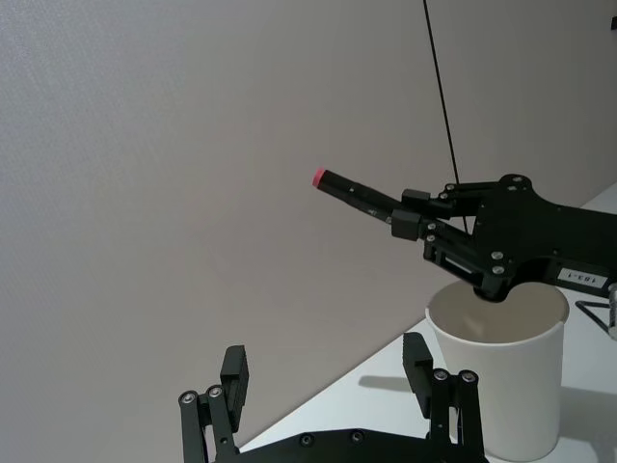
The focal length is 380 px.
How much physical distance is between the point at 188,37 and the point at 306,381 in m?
0.325

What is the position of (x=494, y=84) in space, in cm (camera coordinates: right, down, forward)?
(23.5, -18.0, 48.0)

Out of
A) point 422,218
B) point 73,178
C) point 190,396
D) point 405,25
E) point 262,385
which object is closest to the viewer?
point 190,396

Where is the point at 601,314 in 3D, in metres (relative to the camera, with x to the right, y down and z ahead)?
(0.300, 0.092, 0.387)

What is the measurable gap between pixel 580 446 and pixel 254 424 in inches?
10.14

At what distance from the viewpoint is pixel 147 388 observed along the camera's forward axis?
11.79 inches

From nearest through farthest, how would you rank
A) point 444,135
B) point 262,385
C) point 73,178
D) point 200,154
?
1. point 73,178
2. point 200,154
3. point 262,385
4. point 444,135

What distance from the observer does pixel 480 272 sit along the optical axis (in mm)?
211

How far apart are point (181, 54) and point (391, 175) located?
0.772 feet

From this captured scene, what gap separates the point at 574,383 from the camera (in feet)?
1.042

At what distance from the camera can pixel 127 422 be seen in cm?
29.3

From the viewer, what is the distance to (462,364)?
24.7cm

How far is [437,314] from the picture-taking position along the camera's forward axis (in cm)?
26.6

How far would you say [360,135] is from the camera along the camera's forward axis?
0.385 metres

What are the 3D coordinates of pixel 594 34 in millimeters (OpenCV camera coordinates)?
(434, -292, 575)

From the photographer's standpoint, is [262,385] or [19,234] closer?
[19,234]

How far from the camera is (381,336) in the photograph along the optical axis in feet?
1.387

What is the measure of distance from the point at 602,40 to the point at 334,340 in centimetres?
62.4

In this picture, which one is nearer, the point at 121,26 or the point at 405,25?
the point at 121,26

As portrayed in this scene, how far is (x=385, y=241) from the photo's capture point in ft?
1.358

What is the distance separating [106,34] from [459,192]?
27.0cm

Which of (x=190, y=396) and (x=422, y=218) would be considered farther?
(x=422, y=218)

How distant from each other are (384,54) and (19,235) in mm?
356
